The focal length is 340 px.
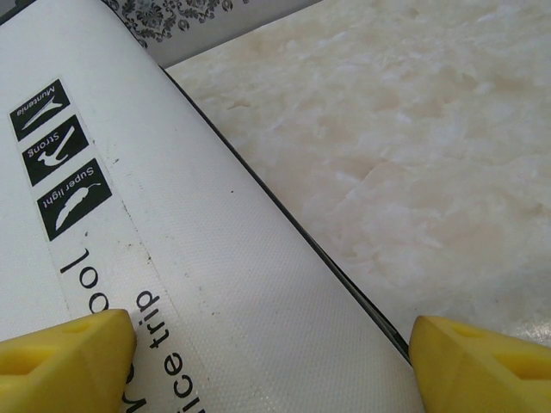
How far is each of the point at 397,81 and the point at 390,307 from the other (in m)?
0.233

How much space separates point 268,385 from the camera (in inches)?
3.38

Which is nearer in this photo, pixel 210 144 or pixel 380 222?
pixel 210 144

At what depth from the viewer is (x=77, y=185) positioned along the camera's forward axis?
123mm

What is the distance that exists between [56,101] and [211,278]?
109 mm

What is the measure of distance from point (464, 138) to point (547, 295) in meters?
0.147

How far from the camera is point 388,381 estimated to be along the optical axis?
0.090 m

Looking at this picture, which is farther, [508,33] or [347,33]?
[347,33]

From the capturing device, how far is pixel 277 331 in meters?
0.093

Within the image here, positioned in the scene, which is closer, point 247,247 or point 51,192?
point 247,247

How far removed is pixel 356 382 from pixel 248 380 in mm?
29

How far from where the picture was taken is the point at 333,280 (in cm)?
10.5

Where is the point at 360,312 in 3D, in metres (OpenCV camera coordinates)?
(0.027, 0.031, 0.101)

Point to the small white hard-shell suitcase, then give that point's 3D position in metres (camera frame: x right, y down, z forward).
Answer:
[224,292], at (-0.013, 0.024, 0.097)

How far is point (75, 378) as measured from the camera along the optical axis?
67 millimetres

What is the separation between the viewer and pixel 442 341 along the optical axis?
7.8 centimetres

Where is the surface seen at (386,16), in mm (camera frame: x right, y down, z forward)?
(138, -226, 394)

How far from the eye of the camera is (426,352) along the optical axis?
8.6 centimetres
